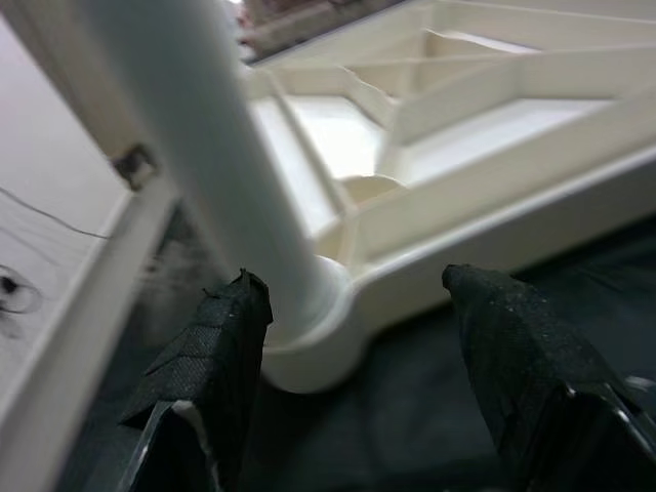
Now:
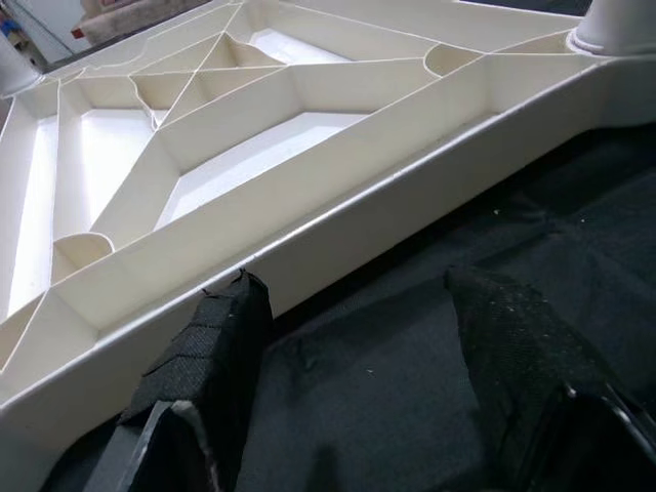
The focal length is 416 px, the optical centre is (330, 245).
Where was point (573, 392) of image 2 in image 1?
on the gripper
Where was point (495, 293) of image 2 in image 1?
on the gripper
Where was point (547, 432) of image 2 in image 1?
on the gripper
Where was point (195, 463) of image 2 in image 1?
on the gripper
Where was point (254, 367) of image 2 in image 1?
on the gripper
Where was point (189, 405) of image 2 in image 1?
on the gripper
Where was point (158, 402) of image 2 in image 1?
on the gripper
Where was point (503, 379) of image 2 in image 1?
on the gripper
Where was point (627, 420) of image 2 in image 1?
on the gripper
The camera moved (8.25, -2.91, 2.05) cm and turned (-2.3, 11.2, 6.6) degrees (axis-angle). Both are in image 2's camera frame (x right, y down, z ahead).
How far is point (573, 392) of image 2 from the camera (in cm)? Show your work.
Same point in image 1: it moves with the camera, so can't triangulate
Depth ≈ 5.7 cm
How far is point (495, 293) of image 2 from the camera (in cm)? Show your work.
Same point in image 1: it moves with the camera, so can't triangulate
Depth ≈ 8.1 cm
